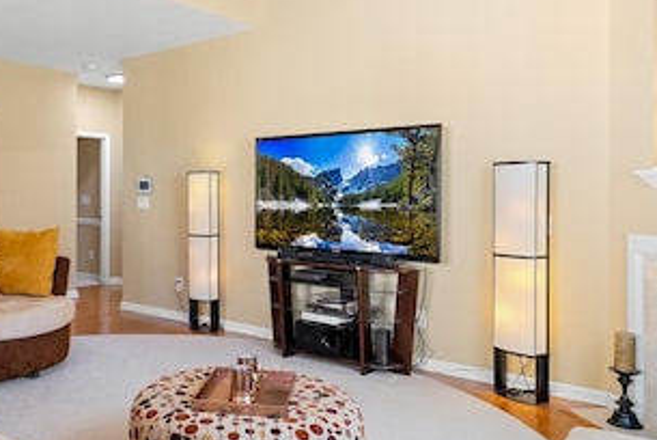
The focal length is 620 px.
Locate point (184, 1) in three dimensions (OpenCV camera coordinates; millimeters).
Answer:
(-1068, -1605, 4375)

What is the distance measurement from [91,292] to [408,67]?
15.0 feet

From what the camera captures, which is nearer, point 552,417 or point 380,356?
point 552,417

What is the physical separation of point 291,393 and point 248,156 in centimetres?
312

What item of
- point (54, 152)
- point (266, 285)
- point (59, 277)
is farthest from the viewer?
point (54, 152)

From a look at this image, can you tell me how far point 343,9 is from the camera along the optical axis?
15.4ft

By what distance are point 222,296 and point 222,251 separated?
0.40 m

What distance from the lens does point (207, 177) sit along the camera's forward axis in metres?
5.11

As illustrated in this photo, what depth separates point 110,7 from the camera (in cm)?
427

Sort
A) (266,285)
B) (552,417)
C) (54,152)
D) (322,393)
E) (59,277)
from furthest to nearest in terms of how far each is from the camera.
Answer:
(54,152)
(266,285)
(59,277)
(552,417)
(322,393)

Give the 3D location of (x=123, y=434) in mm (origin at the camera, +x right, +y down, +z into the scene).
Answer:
(-1012, 1052, 2939)

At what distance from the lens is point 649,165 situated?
356 centimetres

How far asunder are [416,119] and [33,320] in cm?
286

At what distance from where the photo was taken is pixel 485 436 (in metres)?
3.24

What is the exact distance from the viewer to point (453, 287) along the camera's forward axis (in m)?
4.33

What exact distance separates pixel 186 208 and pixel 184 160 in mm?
442

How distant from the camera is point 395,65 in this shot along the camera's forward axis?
4.49 meters

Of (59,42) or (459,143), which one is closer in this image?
(459,143)

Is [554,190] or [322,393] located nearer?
[322,393]

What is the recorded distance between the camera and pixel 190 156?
18.2ft

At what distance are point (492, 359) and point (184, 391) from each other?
2.45 m

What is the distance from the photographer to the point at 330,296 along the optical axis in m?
4.49

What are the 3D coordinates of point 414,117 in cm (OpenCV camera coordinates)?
(56, -71, 440)
